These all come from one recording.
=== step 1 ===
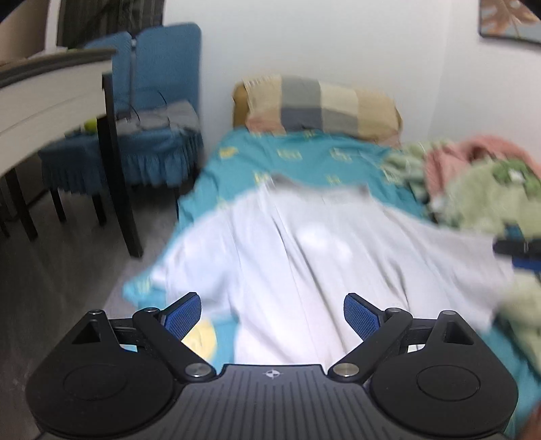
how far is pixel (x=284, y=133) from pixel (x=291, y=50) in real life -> about 51.0 centimetres
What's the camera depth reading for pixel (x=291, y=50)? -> about 95.5 centimetres
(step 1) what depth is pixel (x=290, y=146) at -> about 78.9 centimetres
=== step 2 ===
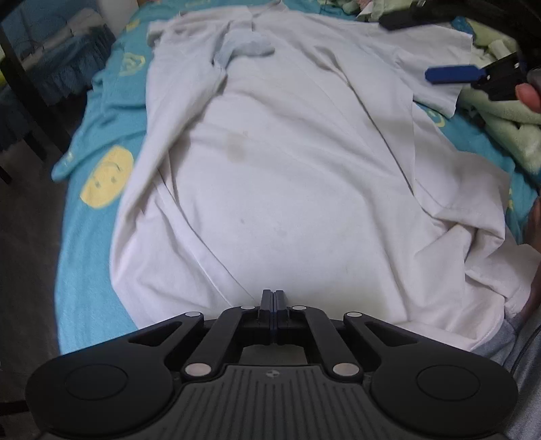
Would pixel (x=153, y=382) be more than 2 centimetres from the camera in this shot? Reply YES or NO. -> YES
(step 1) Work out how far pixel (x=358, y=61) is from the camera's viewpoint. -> about 96.3 centimetres
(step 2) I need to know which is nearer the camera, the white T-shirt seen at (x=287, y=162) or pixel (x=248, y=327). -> pixel (x=248, y=327)
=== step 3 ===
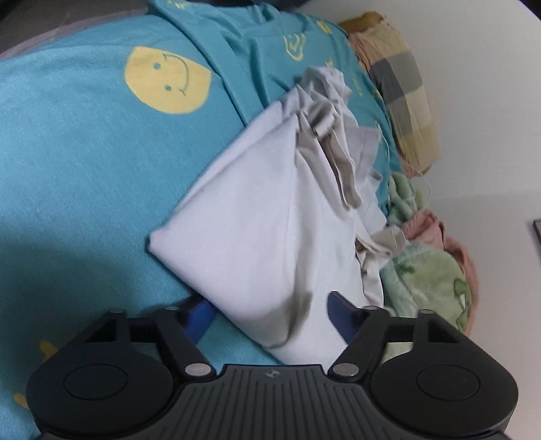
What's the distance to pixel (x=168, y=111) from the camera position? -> about 14.2 centimetres
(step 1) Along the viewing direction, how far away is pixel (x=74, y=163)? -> about 76.9 centimetres
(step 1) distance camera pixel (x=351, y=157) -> about 76.8 centimetres
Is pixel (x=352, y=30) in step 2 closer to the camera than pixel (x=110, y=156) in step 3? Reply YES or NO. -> NO
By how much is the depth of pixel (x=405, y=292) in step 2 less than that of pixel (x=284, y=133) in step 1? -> 70.3 centimetres
